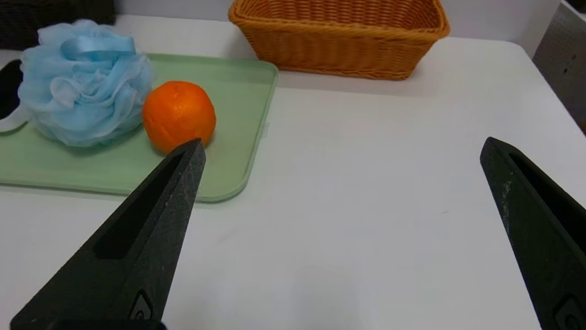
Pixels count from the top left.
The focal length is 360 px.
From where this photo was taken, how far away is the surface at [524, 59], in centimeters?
57 cm or so.

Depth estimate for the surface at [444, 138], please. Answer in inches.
17 in from the camera.

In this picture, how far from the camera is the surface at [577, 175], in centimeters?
The depth is 38 cm.

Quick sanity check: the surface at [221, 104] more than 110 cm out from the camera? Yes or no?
no

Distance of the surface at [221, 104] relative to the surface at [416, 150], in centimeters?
Looks like 25 cm.

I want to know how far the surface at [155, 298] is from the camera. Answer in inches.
Roughly 3 in.

